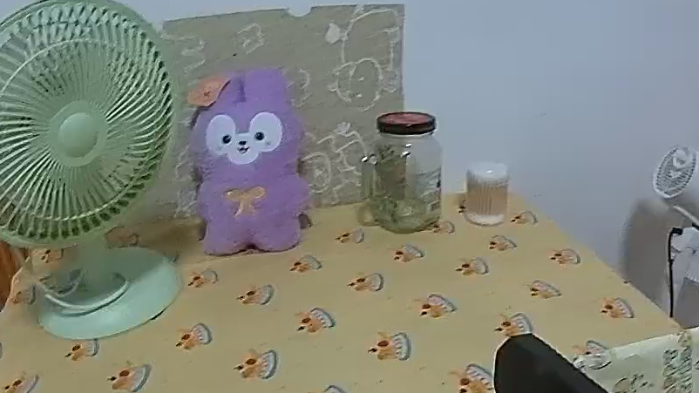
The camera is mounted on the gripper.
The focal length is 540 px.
Question: In a left-right flipped copy of this picture, which side would the plush toy be on relative to the jar, left or right?
1. left 2. right
Answer: 2.

Question: Suppose someone at the camera is told the jar is rightward of the plush toy. Were they told the truth?
1. yes 2. no
Answer: 1.

